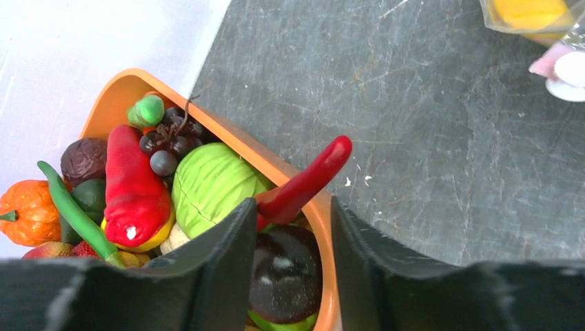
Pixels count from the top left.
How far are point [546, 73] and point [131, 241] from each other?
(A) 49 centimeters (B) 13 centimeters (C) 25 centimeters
C
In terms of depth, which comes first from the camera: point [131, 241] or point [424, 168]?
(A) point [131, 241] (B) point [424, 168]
A
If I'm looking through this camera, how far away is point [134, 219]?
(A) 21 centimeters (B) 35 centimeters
A
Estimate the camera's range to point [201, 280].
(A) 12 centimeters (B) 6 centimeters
B
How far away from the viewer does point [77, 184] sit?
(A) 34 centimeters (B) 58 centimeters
A
